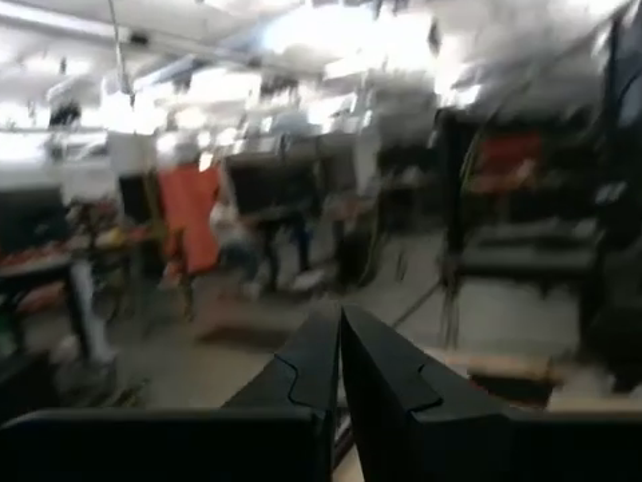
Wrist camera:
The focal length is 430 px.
[request] What is the Euclidean distance between the point at column 570, row 261 and the point at column 22, row 287 (m)?
[reply] Close to 3.12 m.
[request] What's the z-distance of the point at column 347, row 151 from the camera (m)?
[reply] Looks like 4.94 m.
[request] Check which of the point at column 570, row 261 and the point at column 181, row 62 is farther from the camera.
[reply] Farther: the point at column 181, row 62
[request] Say whether the point at column 22, row 287 is located less than 1 m from the camera that shot this.
[reply] No.
